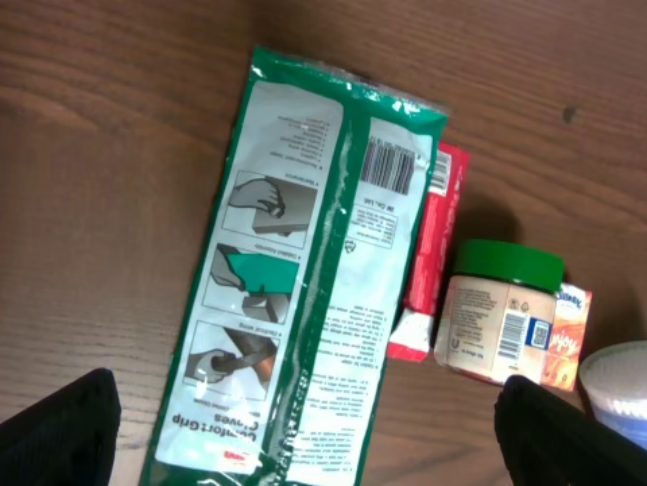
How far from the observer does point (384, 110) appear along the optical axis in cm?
29.4

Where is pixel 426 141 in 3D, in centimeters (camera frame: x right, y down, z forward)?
(7.0, -7.0, 30.1)

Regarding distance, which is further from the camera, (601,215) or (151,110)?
(601,215)

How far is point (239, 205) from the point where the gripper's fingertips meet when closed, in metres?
0.18

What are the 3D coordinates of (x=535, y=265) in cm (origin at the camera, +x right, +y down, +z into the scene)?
(12.8, 1.3, 26.6)

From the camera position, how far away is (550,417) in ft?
0.25

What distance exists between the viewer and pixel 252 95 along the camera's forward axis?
27.3 cm

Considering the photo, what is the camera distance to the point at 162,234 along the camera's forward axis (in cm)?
26.6

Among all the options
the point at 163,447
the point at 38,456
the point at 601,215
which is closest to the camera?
the point at 38,456

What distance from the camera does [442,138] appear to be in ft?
1.05

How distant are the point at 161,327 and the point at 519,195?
0.27 meters

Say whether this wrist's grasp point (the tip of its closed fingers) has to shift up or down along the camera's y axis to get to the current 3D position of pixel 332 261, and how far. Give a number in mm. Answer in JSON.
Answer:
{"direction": "up", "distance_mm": 23}

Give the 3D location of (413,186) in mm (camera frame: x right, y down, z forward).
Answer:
(60, -38, 298)

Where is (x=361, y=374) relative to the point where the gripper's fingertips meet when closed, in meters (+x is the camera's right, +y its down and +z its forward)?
(0.028, 0.051, 0.189)

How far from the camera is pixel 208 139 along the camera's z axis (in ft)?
0.90

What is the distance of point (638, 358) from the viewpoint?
0.32 meters

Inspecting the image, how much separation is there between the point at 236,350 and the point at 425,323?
0.13m

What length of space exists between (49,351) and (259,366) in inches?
4.78

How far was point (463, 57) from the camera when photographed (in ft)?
1.08

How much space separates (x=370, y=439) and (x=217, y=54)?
27.3cm

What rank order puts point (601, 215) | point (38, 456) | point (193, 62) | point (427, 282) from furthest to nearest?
point (601, 215) → point (427, 282) → point (193, 62) → point (38, 456)

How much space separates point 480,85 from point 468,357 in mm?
201

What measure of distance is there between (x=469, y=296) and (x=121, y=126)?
23.6cm

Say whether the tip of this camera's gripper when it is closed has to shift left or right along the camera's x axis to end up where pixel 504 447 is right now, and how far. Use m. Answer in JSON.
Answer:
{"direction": "right", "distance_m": 0.042}

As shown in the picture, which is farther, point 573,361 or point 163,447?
point 573,361

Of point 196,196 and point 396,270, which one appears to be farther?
point 396,270

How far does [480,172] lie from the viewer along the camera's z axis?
329mm
